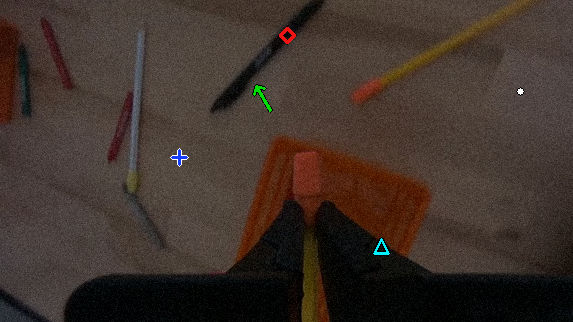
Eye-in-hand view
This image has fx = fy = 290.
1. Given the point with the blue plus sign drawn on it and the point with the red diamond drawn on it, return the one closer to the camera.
The point with the red diamond drawn on it.
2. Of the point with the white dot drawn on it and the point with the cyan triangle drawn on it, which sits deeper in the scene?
The point with the white dot drawn on it.
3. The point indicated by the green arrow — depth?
0.268 m.
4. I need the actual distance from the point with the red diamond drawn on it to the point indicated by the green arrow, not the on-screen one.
0.052 m.
